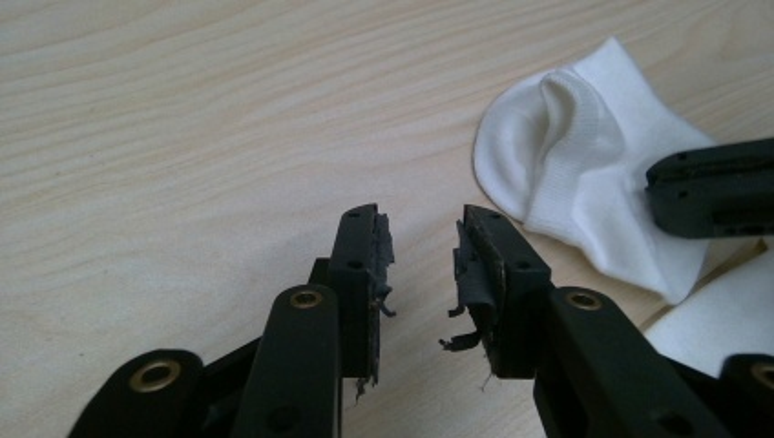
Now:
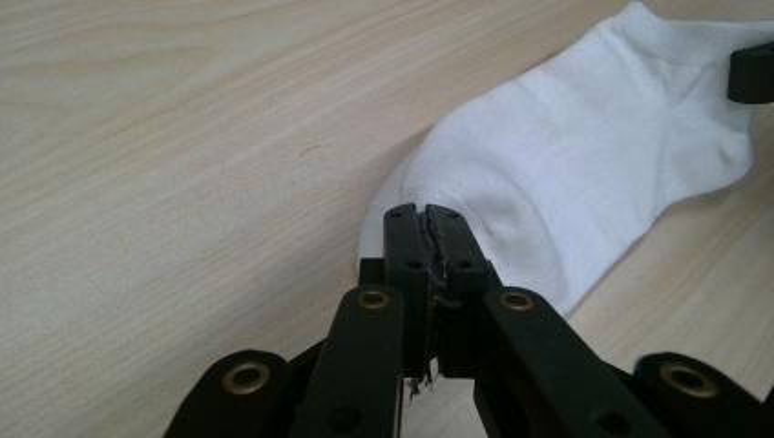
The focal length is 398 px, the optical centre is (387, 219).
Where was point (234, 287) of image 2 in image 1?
out of view
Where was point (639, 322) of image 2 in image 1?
out of view
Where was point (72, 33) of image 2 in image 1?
[262, 176]
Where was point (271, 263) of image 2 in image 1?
out of view
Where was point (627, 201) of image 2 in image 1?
out of view
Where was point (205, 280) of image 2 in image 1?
out of view
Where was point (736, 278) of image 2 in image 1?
out of view
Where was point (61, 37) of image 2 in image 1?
[252, 180]
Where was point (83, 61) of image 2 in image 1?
[272, 210]
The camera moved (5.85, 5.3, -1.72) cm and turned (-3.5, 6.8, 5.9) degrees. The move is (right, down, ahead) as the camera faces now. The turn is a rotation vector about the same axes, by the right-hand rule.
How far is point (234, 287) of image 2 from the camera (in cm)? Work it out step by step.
In image 1: out of view, so can't triangulate
Depth by eye ~ 12.8 cm
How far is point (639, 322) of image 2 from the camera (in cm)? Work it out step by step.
In image 1: out of view, so can't triangulate
Depth by eye ~ 15.6 cm
